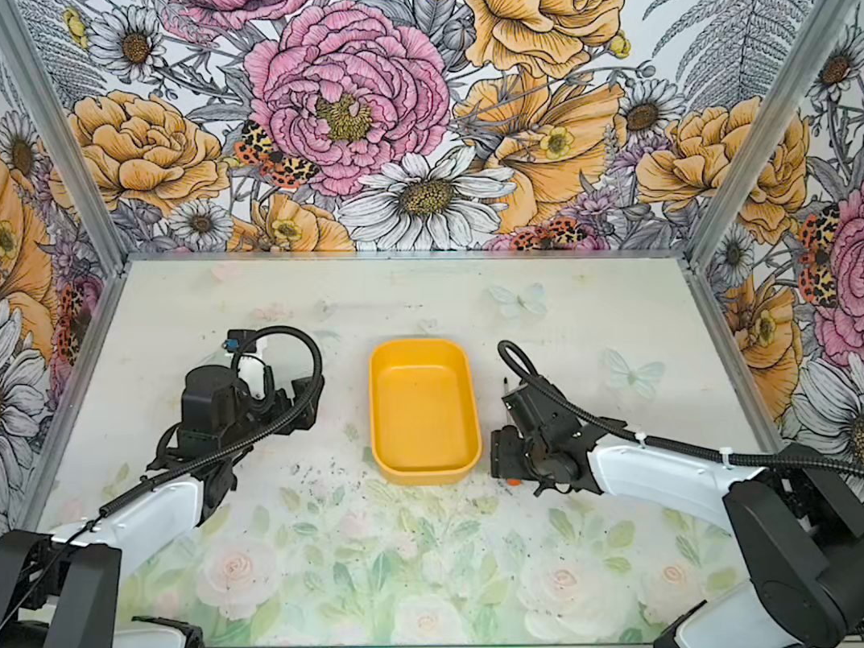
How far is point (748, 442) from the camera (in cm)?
99.2
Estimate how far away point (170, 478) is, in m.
0.607
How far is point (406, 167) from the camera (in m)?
1.118
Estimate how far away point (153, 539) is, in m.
0.561
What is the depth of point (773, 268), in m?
1.059
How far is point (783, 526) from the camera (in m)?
0.463
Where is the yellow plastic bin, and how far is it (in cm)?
(424, 422), 99.6 cm
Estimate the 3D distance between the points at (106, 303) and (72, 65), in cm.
46.0
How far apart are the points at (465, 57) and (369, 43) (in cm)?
15.4
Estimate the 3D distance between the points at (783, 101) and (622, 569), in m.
0.778
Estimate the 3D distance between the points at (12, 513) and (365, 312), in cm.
64.8
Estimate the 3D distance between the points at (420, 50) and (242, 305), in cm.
55.3
